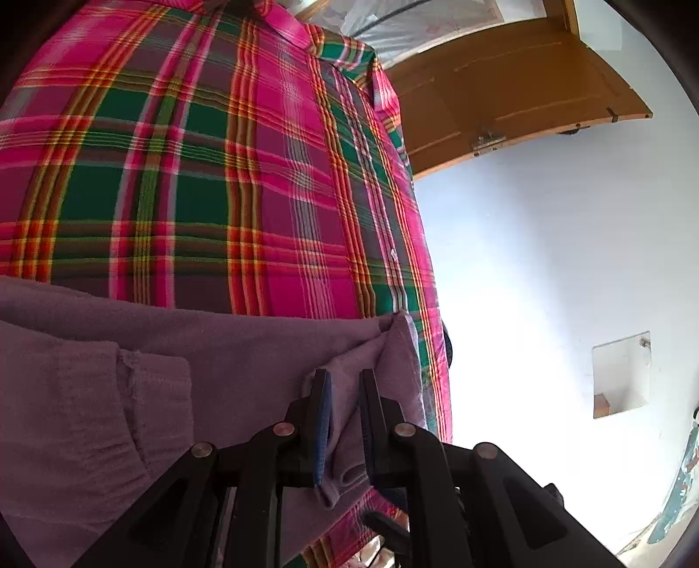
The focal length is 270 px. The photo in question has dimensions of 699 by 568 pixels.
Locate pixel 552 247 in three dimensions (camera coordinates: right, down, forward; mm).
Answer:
(1028, -299, 1022)

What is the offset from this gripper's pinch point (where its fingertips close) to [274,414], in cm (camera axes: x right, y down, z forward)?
(-4.3, 3.0, 1.8)

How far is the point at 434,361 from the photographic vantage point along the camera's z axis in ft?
1.24

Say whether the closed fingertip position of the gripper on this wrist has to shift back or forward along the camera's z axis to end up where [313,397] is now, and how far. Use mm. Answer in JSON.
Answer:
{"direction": "back", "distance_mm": 32}

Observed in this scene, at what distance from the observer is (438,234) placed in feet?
4.68

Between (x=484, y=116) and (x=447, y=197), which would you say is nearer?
(x=484, y=116)

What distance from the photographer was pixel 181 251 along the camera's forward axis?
0.431 ft

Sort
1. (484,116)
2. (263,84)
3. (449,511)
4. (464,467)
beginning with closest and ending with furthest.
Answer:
(449,511), (464,467), (263,84), (484,116)

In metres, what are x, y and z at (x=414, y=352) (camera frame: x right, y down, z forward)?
(0.061, 0.041, 0.233)

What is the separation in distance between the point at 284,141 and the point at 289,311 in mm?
165

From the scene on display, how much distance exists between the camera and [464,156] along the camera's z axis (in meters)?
1.00

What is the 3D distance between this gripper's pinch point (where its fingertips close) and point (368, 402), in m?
0.03

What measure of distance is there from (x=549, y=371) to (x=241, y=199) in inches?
58.76

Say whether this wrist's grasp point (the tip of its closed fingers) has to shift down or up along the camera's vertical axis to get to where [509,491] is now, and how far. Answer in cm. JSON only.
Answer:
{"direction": "down", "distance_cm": 1.8}

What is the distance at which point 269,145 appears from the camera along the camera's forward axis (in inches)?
7.91

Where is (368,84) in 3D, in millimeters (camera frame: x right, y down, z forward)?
(43, -430, 385)

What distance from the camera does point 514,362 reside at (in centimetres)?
119.4

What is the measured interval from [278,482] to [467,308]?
57.45 inches

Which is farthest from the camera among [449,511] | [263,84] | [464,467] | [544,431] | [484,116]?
[544,431]

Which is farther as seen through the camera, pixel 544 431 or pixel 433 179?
pixel 433 179

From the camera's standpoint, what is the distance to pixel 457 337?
1.40 m

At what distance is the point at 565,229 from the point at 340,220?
1.33 metres

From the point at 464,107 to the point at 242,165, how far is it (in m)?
1.39

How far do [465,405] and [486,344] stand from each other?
1.242 feet

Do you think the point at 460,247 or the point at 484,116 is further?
the point at 460,247

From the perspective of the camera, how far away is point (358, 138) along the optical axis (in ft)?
1.10

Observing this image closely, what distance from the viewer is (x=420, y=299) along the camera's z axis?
1.235ft
